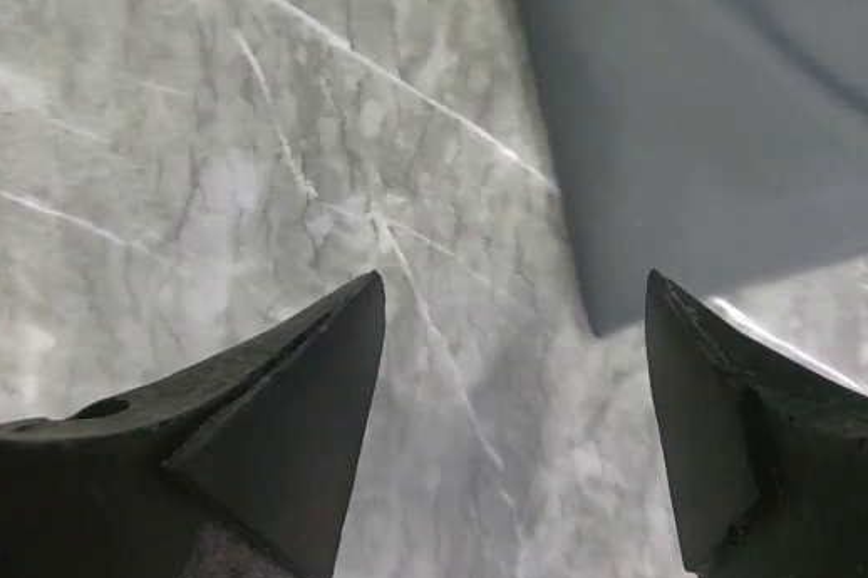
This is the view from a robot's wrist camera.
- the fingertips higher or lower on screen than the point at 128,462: higher
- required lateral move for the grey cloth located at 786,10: right
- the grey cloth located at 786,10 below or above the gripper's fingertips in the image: above
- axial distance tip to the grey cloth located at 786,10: 8.9 cm
